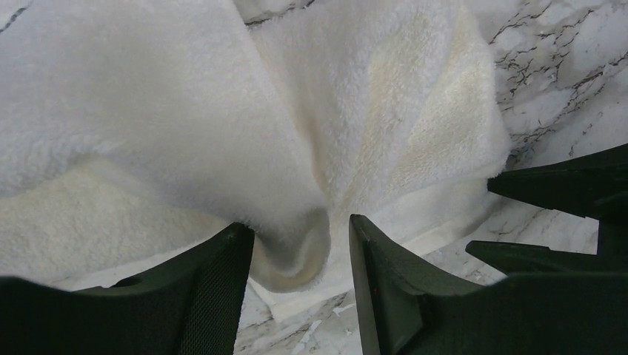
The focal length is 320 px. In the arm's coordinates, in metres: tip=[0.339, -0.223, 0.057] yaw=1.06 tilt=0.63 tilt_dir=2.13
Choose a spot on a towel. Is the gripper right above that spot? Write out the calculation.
Towel: at (190, 123)
Going straight down, the gripper lands at: (299, 218)
Offset right in the picture ≈ -0.043 m
Offset up in the picture ≈ 0.045 m
Picture right, in the arm's axes = (cos(yaw), sin(yaw)) = (cos(1.06), sin(1.06)) = (0.489, 0.872)
Picture up, in the arm's axes = (-sin(yaw), cos(yaw)) = (-0.872, 0.489)
Move = offset right · picture right + offset up · picture up = -0.043 · (0.489, 0.872) + 0.045 · (-0.872, 0.489) = (-0.060, -0.015) m
New position = tip + move = (0.339, -0.223) + (-0.060, -0.015) = (0.279, -0.238) m
Distance to move = √((-0.060)² + (-0.015)²) = 0.062 m
Lined up (within 0.02 m)? 0.062 ≥ 0.02, so no
